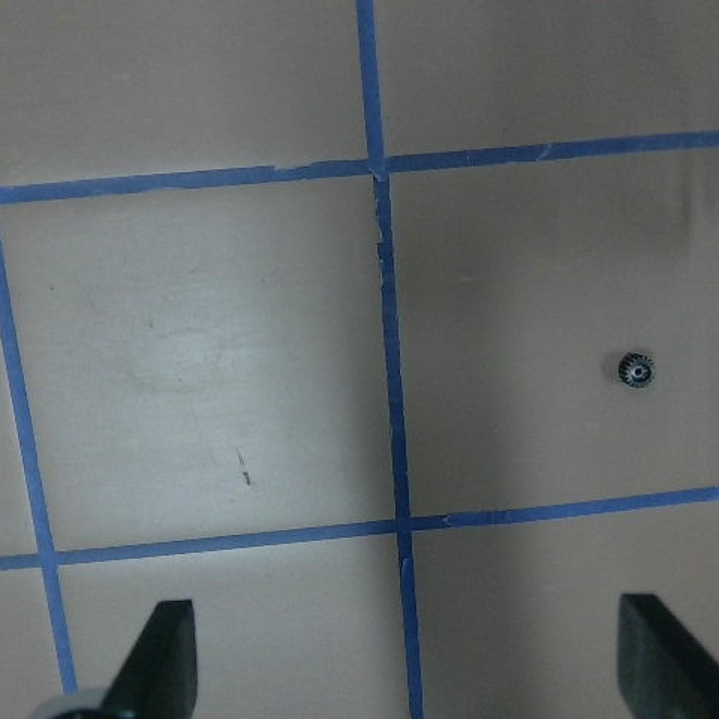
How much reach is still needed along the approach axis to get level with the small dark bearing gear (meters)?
About 0.303 m, forward only.

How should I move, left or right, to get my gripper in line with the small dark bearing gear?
Confirmed: right.

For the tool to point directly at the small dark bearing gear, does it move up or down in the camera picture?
Head up to aim at the small dark bearing gear.

